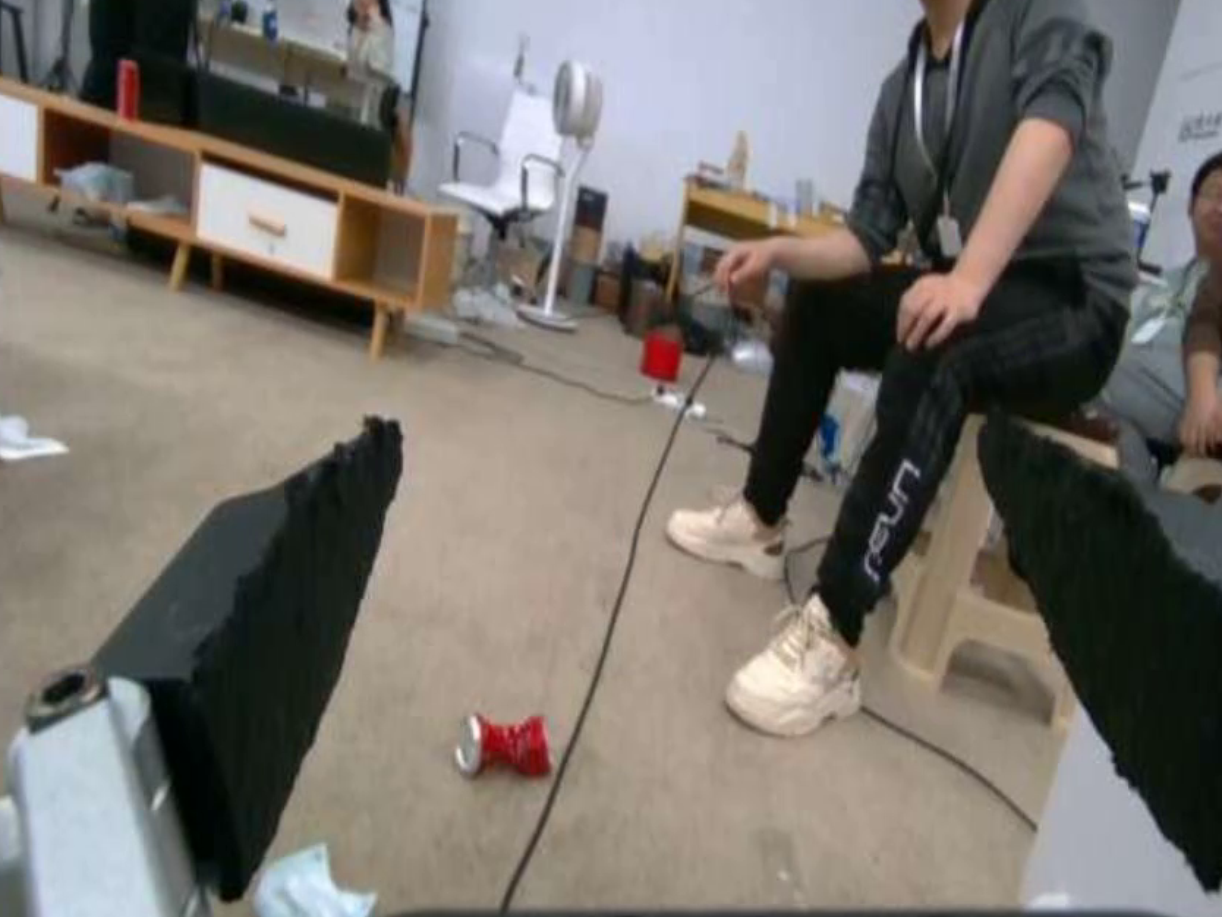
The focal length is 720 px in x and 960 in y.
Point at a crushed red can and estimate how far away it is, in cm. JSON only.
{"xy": [507, 747], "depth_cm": 85.2}
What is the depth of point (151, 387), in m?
1.581
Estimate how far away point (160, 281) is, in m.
2.351
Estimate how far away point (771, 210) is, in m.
4.314
